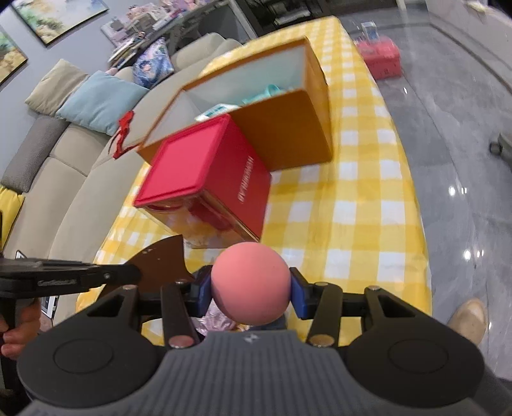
[request] How wide is the pink ball at (251, 279) where the fingers would close on it?
A) 6.8 cm
B) 4.4 cm
C) 10.4 cm
[reply] B
[request] Tell me which of the big orange box at (287, 127) and the pink ball at (251, 279) sits nearer to the lens.
A) the pink ball
B) the big orange box
[reply] A
[request] Now find how far the pink ball at (251, 279) is from the big orange box at (287, 127).
A) 20.4 cm
B) 10.3 cm
[reply] A
